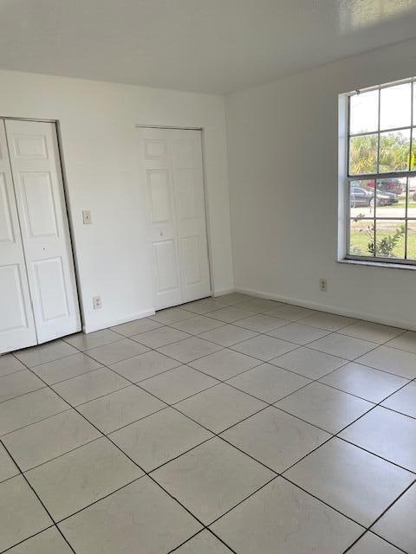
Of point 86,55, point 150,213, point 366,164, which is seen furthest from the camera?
point 150,213

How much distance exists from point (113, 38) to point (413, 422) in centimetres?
294

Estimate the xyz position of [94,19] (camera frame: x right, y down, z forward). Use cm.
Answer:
(-65, -149, 248)

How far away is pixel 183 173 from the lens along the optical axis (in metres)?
4.63

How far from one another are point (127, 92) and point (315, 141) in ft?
5.93

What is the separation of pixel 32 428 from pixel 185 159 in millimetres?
3126

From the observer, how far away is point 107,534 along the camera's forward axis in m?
1.68

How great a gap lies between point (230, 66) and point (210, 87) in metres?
0.75

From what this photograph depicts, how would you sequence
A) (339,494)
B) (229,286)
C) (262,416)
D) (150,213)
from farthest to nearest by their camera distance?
1. (229,286)
2. (150,213)
3. (262,416)
4. (339,494)

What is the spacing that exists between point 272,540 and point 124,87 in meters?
3.77

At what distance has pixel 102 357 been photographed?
11.3ft

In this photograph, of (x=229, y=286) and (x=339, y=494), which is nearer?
(x=339, y=494)

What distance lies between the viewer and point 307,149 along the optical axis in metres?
4.09

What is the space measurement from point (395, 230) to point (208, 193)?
2.04 m

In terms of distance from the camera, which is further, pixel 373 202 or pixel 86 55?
pixel 373 202

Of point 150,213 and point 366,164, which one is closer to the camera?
point 366,164

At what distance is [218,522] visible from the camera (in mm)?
1709

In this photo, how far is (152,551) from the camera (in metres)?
1.59

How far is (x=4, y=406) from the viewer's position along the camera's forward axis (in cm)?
276

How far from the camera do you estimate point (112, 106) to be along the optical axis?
3.94m

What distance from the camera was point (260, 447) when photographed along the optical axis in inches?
85.6

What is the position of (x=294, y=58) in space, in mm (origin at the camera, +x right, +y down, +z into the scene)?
(705, -1789, 3516)

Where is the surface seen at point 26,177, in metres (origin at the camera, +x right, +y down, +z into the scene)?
(-1.50, -0.82, 3.56)
